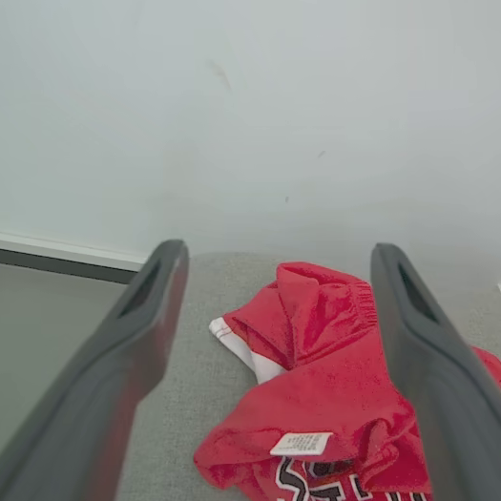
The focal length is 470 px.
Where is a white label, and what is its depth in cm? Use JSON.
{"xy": [300, 443], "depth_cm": 23.9}
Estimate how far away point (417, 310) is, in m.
0.089
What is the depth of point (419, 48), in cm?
55.1
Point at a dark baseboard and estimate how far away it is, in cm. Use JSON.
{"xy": [105, 276], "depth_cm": 82.0}
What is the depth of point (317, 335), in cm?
32.2
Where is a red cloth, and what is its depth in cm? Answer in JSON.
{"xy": [300, 333], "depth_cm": 31.4}
